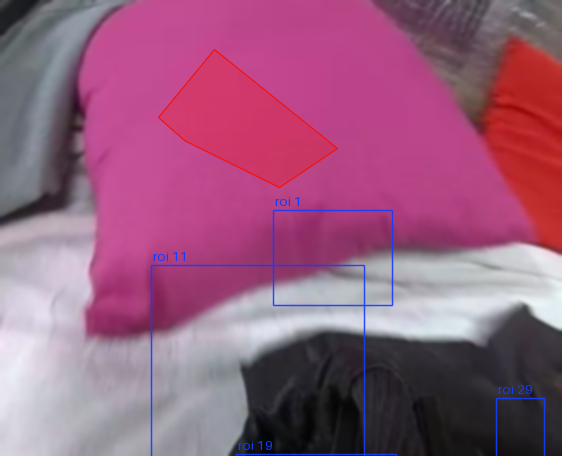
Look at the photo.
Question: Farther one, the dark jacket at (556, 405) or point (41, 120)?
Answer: Point (41, 120) is the more distant one.

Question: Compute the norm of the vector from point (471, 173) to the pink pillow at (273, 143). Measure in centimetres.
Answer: Roughly 17.9 centimetres.

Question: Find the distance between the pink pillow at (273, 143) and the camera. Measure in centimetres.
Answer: Looks like 29.4 centimetres.

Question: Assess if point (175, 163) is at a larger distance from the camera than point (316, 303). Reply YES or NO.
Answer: NO.

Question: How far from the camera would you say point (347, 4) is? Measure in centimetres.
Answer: 39.3 centimetres or so.

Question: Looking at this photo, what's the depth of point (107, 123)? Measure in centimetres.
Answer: The depth is 30.5 centimetres.

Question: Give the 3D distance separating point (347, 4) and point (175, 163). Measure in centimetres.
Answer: About 25.1 centimetres.

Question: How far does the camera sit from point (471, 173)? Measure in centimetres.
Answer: Maybe 34.7 centimetres.

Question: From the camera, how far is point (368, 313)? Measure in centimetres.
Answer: Depth: 35.3 centimetres.

